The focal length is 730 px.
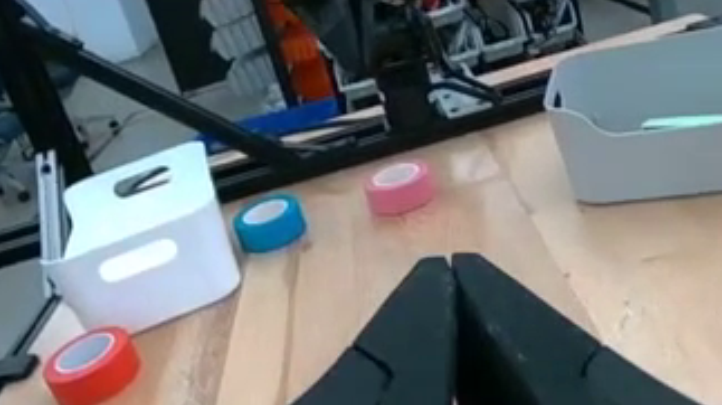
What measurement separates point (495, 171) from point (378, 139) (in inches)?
6.00

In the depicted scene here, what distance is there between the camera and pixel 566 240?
512 millimetres

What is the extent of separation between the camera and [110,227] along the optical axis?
686 mm

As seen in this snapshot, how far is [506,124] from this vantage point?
744mm

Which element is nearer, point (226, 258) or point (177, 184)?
point (226, 258)

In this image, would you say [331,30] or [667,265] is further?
[331,30]

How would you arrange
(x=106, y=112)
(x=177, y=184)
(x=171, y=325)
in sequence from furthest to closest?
(x=106, y=112) > (x=177, y=184) > (x=171, y=325)

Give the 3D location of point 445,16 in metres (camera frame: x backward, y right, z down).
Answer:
(-2.330, 0.279, -0.608)

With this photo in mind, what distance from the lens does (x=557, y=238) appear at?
0.515m

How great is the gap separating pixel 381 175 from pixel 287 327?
0.189m

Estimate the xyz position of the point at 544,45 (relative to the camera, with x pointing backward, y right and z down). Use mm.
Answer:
(-2366, 611, -522)

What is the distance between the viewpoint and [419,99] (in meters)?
0.742

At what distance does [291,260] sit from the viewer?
1.996ft

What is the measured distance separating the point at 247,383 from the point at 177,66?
4470mm

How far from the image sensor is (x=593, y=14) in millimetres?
3902

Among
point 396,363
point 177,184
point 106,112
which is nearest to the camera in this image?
point 396,363

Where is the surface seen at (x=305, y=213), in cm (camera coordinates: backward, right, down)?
(-68.8, -5.2, 1.0)

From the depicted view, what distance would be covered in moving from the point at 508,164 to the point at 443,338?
592 millimetres

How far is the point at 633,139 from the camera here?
0.498 meters

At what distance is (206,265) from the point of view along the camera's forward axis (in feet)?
1.843

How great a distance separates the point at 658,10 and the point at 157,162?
2327 millimetres

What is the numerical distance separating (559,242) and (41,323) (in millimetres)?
442

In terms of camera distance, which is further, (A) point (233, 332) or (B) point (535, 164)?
(B) point (535, 164)
